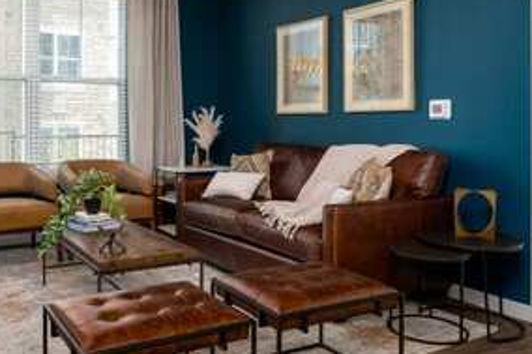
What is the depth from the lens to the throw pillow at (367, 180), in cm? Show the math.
Edge pixels: (348, 184), (392, 184)
Actual span across the view: about 27.5 cm
Span in pixels = 392 - 348 = 44 px
Focal length: about 560 px
Depth = focal length * actual span / span in pixels = 560 * 27.5 / 44 = 350.0 cm
